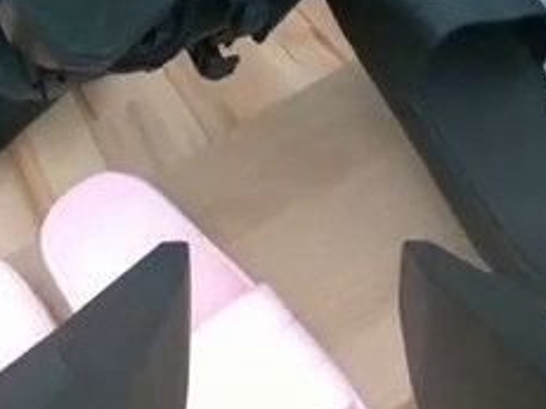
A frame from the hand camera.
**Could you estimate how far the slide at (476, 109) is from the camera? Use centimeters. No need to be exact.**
42

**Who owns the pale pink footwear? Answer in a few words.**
Can't tell from the photo

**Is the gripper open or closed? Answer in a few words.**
It is open

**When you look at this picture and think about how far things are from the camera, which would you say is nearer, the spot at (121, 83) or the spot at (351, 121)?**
spot at (351, 121)

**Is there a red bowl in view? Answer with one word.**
No

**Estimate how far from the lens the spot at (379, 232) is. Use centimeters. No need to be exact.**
45

